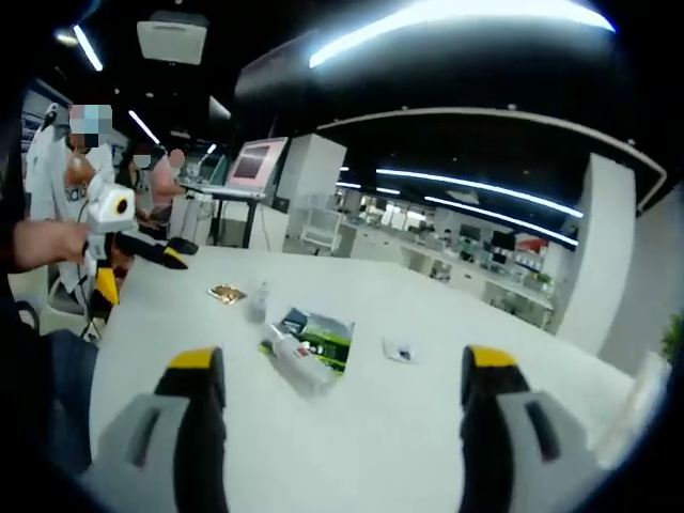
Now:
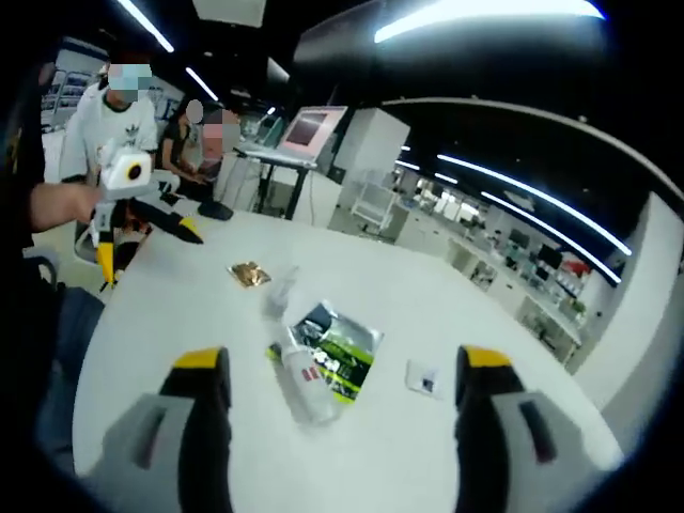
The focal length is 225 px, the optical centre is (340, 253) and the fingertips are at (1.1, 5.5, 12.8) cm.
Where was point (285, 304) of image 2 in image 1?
[265, 309]
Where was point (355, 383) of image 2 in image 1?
[340, 359]
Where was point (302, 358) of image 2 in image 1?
[291, 342]
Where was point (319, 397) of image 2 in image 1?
[314, 368]
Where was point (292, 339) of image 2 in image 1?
[277, 332]
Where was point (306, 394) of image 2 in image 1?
[302, 368]
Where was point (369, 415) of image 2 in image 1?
[359, 382]
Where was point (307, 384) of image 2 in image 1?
[301, 359]
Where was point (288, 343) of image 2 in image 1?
[275, 335]
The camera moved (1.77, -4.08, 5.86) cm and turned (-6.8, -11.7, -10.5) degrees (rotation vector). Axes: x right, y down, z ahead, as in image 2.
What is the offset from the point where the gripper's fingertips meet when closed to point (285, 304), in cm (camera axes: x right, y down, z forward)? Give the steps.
Same point in image 1: (265, 309)
Lens distortion: small
Corrected for the turn = (265, 309) rotated by (6.8, 11.7, 10.5) degrees = (308, 270)
Shift in y = 270 − 304 = -34 px
Pixels from centre = 270 − 253 = 17 px
Depth = (focal length × move down − pixels from centre × move ahead) / shift = (225 × (-4.08) − 17 × 5.86) / (-34) = (-918 − 99.62) / (-34) = -1017.62 / (-34) = 29.9 cm
Right of the camera ≈ -7.6 cm
Down from the camera ≈ 7.1 cm
Offset = (right, down, depth) − fingertips = (-7.6, 7.1, 29.9) − (1.1, 5.5, 12.8) = (-8.7, 1.6, 17.1) cm
Is that point where the fingertips would close? no
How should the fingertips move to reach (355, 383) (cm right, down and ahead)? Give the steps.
Same point in image 1: (340, 359)
Lens distortion: too large to triangulate
Depth by eye ≈ 23.5 cm
Right of the camera ≈ 1.7 cm
Down from the camera ≈ 15.5 cm
Offset = (right, down, depth) − fingertips = (1.7, 15.5, 23.5) − (1.1, 5.5, 12.8) = (0.6, 10.0, 10.7) cm
Is that point where the fingertips would close? no
